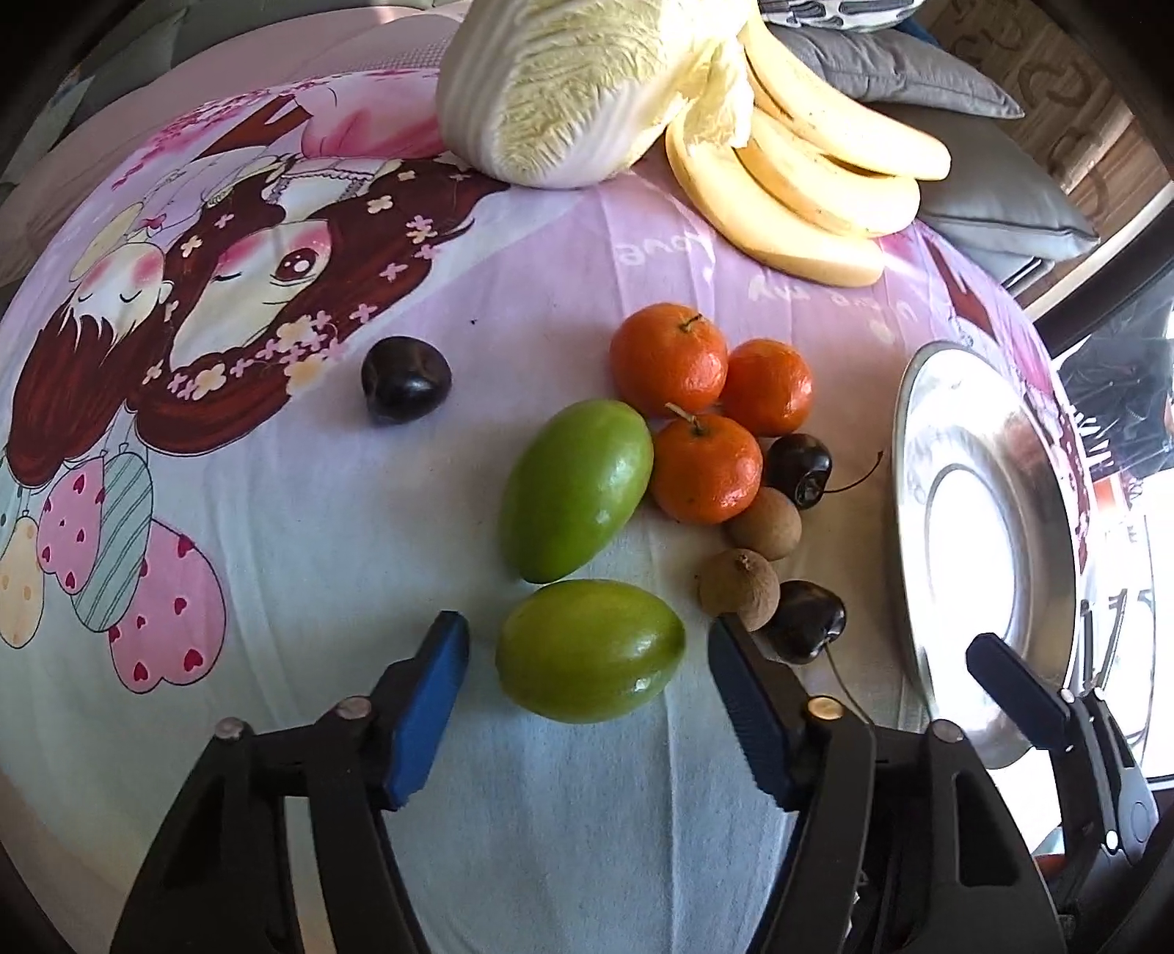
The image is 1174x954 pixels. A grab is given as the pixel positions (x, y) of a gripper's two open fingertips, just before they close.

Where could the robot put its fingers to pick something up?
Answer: [[338, 413], [480, 363]]

